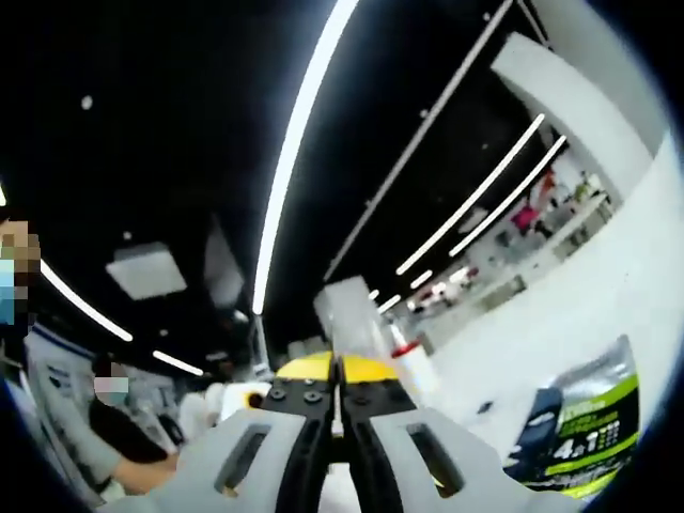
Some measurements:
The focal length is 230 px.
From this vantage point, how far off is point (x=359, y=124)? 2.19 m.
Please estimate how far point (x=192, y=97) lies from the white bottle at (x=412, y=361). 2.19 m.
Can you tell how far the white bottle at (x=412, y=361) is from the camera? 0.28 m.
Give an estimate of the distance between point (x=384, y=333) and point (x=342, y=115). 2.34 m.
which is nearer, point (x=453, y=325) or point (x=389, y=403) Point (x=389, y=403).
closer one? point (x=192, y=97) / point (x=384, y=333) Point (x=384, y=333).
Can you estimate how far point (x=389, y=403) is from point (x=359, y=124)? 2.61 m.
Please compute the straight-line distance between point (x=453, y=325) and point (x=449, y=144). 2.53 m.
